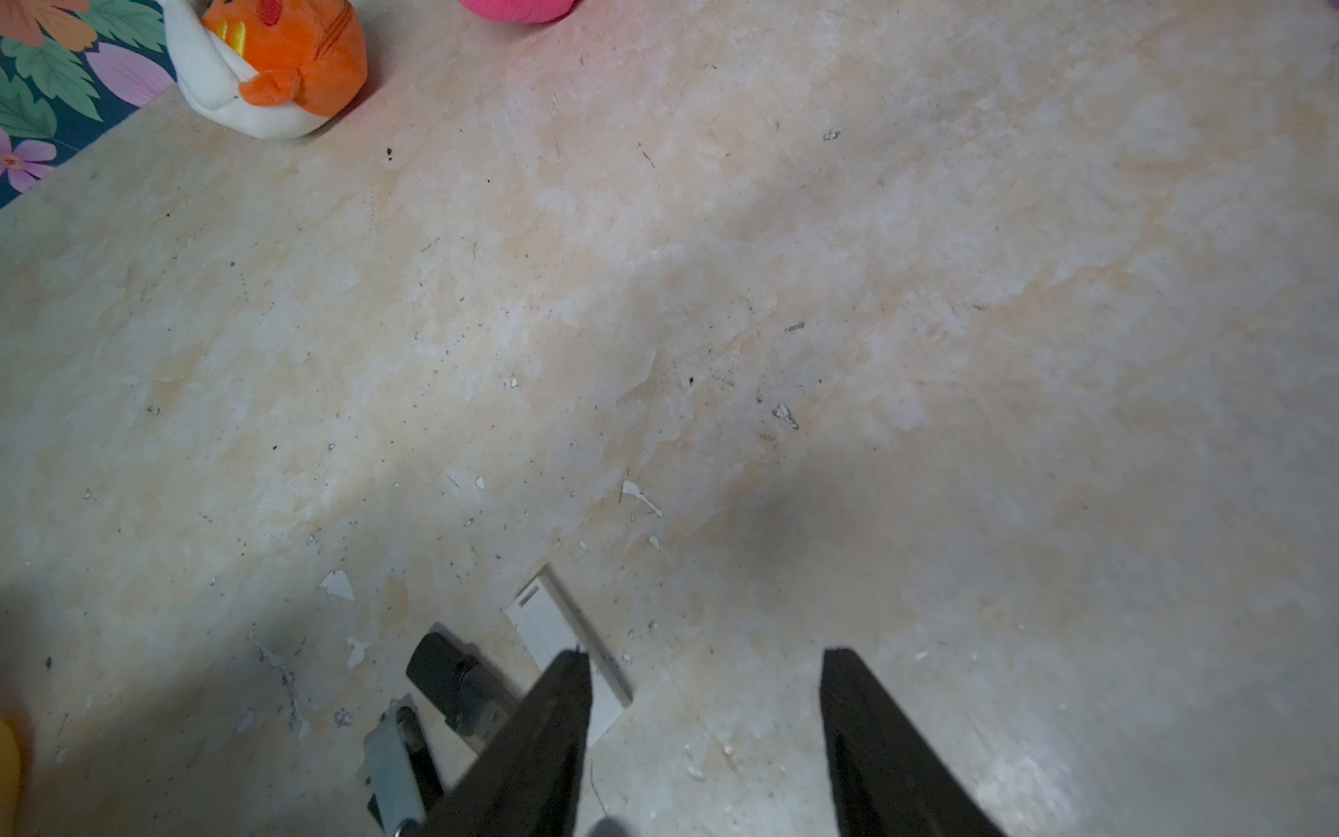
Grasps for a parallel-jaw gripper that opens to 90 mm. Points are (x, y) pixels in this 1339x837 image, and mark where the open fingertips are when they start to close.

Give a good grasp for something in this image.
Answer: [[437, 723], [487, 639]]

